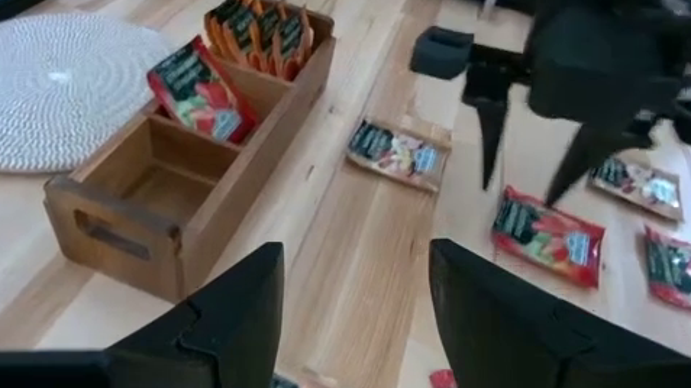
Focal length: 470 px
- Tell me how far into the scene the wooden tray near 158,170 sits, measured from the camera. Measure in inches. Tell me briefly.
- The camera is 12.2 inches from the wooden tray near 158,170.
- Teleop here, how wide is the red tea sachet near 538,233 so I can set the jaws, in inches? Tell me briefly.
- I'd say 3.0 inches.
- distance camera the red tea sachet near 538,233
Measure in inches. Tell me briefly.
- The red tea sachet near 538,233 sits about 13.1 inches away.
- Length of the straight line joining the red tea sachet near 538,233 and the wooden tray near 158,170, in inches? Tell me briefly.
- Approximately 10.5 inches.
